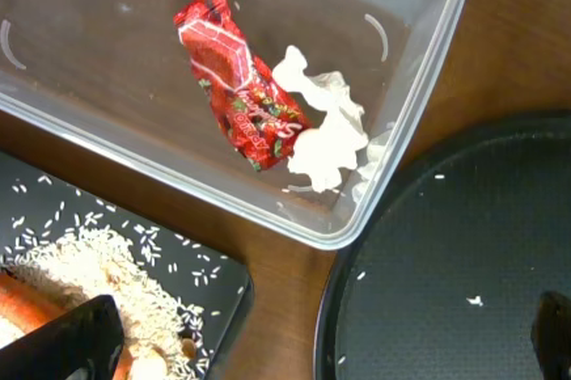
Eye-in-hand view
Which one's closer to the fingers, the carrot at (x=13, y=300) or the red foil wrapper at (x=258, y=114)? the red foil wrapper
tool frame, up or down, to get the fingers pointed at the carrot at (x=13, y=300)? down
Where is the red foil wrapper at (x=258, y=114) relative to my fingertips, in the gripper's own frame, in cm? 5.3 cm to the left, then 3.2 cm down, then 22.7 cm forward
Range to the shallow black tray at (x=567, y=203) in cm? 32.5 cm
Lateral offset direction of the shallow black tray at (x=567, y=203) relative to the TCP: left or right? right
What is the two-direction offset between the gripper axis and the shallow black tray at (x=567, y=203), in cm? 18.2 cm to the right, then 9.7 cm down
